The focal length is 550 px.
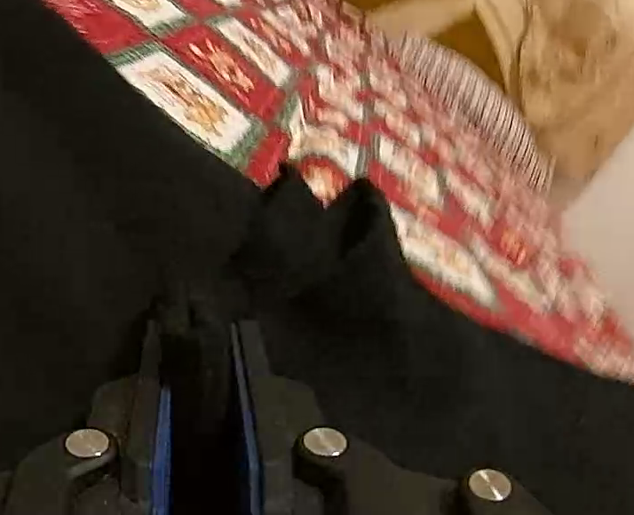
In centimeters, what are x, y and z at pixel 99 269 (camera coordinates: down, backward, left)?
(0.4, -12.4, 5.2)

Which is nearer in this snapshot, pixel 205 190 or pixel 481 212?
pixel 205 190

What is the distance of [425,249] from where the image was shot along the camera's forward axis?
0.311m

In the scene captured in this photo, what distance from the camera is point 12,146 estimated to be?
0.128 metres

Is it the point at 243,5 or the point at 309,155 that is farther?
the point at 243,5

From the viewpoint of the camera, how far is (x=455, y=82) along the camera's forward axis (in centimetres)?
155.0

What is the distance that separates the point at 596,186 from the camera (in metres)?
1.924

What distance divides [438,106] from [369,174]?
33.21 inches

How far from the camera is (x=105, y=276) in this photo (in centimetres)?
12.3

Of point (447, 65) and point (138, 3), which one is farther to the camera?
point (447, 65)

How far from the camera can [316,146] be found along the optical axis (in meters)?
0.364

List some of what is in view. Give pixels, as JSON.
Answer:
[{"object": "pants", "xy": [312, 239]}]

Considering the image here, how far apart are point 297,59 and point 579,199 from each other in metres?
1.773

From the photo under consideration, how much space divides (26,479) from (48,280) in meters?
0.060

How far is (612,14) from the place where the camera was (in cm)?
166.2

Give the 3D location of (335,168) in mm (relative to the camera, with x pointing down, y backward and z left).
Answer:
(-58, -357, -13)

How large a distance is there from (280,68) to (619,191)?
192.1cm

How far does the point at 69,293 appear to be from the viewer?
0.113 meters
